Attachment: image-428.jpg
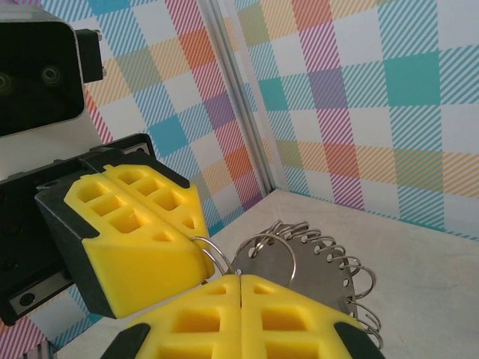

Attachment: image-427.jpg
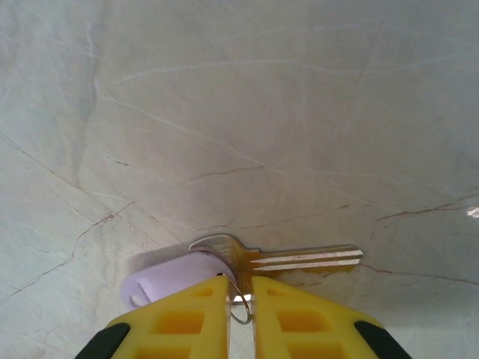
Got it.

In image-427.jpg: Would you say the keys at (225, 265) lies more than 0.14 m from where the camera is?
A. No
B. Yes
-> A
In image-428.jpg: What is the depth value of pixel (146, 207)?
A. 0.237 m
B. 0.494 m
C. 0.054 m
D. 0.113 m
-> D
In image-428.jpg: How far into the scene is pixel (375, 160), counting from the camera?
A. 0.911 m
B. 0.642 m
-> B
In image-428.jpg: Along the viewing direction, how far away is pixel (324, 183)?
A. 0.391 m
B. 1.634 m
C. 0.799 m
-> C
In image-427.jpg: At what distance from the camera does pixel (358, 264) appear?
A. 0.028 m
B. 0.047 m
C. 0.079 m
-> C
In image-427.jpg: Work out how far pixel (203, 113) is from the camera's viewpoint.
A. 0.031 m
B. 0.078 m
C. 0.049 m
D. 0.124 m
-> B
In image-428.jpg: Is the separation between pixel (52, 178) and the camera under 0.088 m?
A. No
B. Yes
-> A
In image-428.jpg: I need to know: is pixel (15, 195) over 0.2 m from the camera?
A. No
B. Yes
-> A
